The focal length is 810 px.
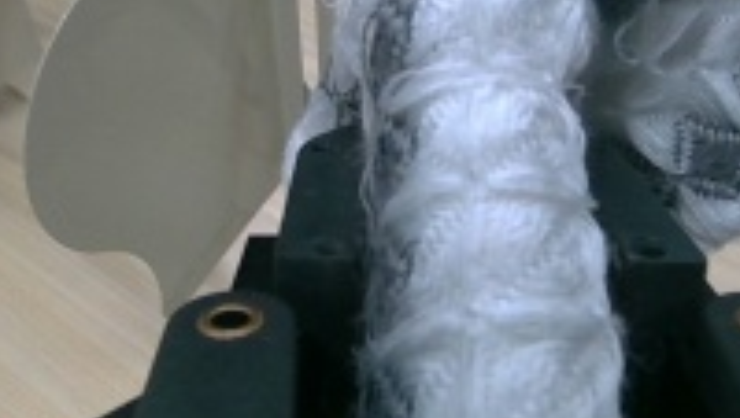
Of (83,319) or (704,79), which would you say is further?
(83,319)

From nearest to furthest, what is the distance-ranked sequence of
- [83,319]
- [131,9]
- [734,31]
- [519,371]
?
1. [519,371]
2. [734,31]
3. [131,9]
4. [83,319]

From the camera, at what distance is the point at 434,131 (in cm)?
7.2

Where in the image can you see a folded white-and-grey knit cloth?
[630, 12]

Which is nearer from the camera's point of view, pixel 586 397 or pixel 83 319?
pixel 586 397

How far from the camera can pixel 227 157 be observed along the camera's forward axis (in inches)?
10.07

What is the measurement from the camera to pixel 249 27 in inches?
9.15

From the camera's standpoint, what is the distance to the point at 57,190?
203mm

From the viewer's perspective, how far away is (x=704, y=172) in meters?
0.124

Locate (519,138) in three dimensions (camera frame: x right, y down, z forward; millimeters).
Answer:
(13, -6, 71)

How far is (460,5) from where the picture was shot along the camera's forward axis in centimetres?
7.5

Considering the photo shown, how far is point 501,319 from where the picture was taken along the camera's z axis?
65mm

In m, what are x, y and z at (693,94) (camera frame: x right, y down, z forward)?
(0.047, -0.017, 0.116)

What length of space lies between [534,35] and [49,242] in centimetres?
28.4

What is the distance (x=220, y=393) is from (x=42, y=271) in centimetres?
27.1

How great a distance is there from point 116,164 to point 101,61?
0.032 metres

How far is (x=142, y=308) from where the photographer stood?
0.991 feet

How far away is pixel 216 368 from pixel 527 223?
0.093 feet
